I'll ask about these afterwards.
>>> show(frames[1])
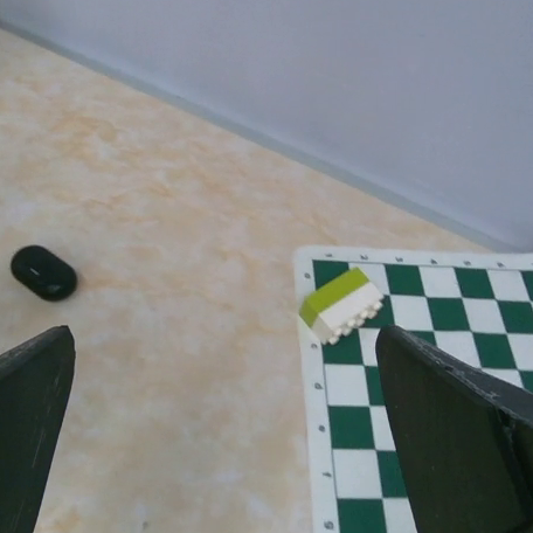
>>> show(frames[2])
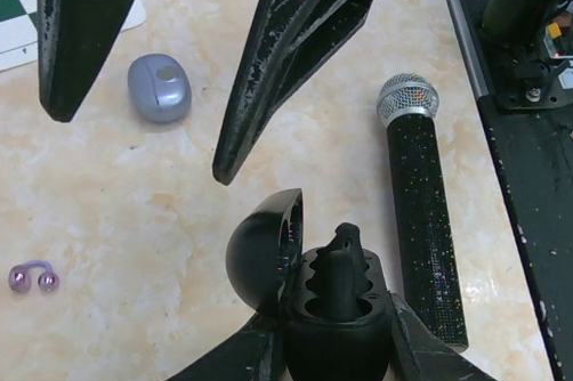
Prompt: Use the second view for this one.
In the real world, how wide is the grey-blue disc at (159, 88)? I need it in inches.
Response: Close to 2 inches.

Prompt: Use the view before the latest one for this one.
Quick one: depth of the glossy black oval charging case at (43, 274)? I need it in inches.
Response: Somewhere near 18 inches.

